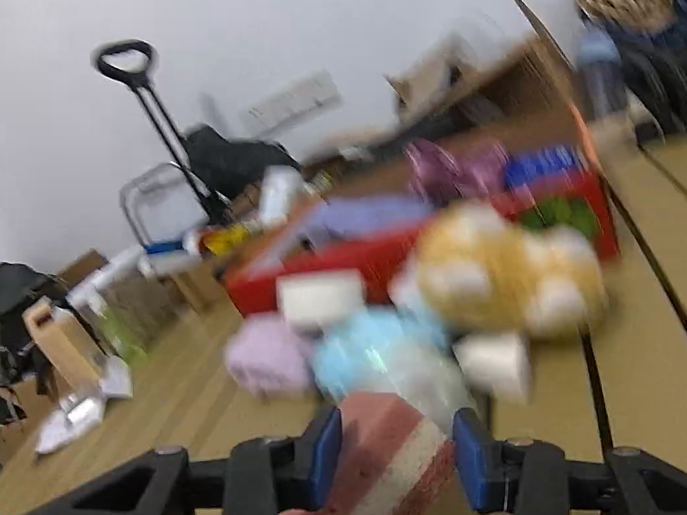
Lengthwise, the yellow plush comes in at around 0.100 m.
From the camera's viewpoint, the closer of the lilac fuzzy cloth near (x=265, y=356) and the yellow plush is the yellow plush.
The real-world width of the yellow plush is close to 0.056 m.
